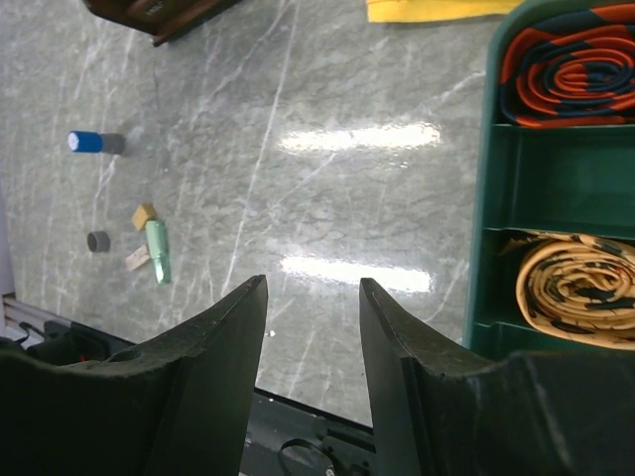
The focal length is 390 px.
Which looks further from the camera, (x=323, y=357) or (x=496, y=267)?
(x=323, y=357)

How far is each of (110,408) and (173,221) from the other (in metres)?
0.48

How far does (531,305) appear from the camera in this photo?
9.37 inches

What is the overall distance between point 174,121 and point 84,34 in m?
0.23

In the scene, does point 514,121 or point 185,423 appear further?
point 514,121

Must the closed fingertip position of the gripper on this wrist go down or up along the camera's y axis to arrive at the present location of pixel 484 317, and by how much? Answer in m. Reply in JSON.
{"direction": "down", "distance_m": 0.033}

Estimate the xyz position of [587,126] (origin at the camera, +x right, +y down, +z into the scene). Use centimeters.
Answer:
(14.0, -5.9, 20.6)

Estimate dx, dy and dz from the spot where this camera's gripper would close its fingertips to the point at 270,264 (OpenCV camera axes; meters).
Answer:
(-0.053, 0.012, 0.273)

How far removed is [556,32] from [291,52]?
236 millimetres

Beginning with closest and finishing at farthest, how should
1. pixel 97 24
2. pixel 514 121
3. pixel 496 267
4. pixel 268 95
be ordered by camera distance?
pixel 514 121, pixel 496 267, pixel 268 95, pixel 97 24

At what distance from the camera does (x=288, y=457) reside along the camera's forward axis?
0.44 m

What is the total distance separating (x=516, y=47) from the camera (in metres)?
0.22

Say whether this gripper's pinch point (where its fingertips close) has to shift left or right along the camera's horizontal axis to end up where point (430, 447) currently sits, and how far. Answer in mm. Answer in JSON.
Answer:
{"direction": "right", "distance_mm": 21}

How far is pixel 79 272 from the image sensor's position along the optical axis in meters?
0.64

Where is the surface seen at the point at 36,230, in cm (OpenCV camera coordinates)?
(-52.9, -1.0, 70.8)

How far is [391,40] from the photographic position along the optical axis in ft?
1.06

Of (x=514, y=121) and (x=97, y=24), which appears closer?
(x=514, y=121)

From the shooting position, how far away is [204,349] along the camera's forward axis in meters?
0.08

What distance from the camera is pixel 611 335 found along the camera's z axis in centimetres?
21.5

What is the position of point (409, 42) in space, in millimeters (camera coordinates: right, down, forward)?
(68, -157, 314)

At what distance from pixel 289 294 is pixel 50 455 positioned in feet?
1.23

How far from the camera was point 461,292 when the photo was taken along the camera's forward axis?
1.046 feet

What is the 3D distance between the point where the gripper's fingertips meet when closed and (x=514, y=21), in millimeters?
177

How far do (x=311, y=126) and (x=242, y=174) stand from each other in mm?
100

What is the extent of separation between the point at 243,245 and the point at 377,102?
21.3 centimetres

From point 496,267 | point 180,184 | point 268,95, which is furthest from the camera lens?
point 180,184

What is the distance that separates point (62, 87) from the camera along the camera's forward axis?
0.60 metres
